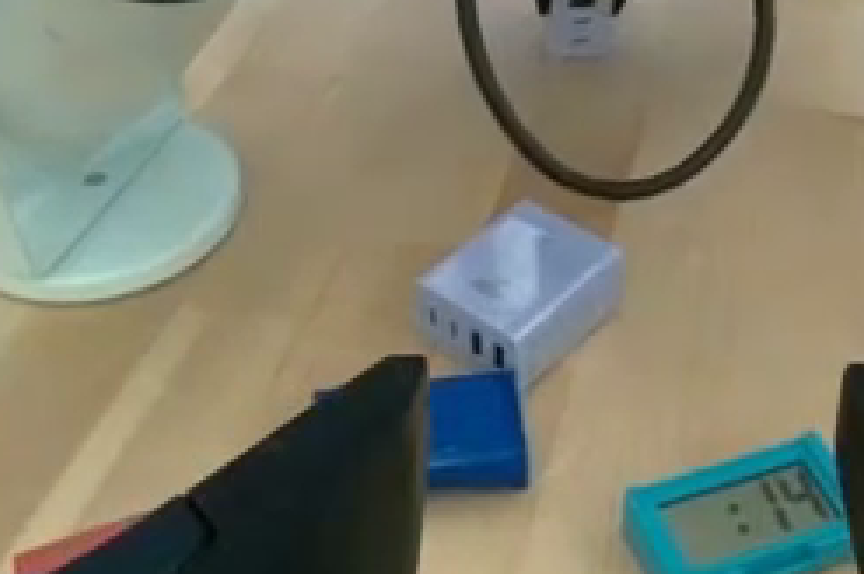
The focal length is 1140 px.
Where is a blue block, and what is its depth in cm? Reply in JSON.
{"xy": [477, 432], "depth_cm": 33.2}
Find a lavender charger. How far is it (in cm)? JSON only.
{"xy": [519, 285], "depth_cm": 36.6}
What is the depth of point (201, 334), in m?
0.39
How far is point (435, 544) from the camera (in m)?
0.32
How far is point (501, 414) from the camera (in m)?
0.34
